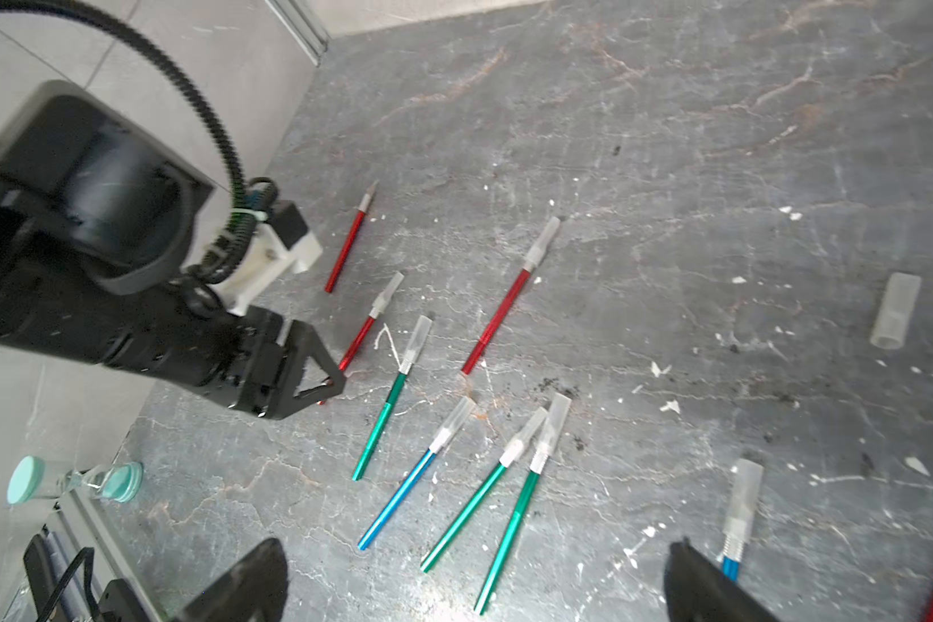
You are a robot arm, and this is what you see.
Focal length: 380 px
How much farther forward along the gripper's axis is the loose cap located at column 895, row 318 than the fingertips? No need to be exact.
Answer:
About 13 cm, forward only.
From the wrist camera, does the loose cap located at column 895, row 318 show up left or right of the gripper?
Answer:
Easy: right.
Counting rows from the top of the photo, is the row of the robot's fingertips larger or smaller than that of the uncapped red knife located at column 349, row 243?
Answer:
The row number is larger for the robot's fingertips.
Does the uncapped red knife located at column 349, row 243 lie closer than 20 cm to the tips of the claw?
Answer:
no
